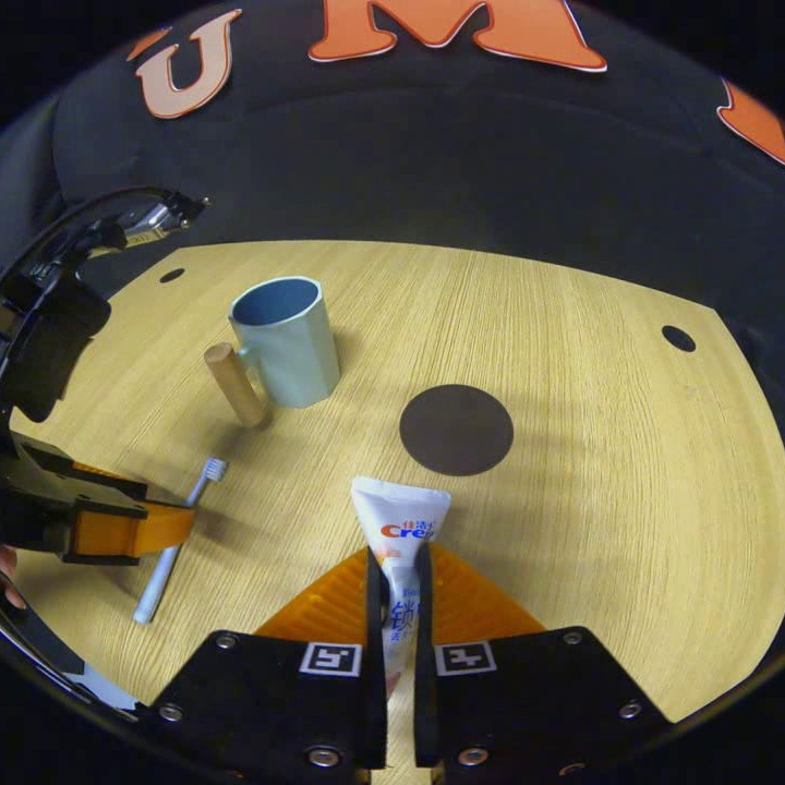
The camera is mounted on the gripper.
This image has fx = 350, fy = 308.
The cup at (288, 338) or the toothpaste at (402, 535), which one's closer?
Looks like the toothpaste.
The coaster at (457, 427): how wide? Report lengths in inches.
Looks like 3 inches.
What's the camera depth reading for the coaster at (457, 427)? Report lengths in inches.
10 inches or so.
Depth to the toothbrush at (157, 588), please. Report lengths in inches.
Estimated at 6 inches.
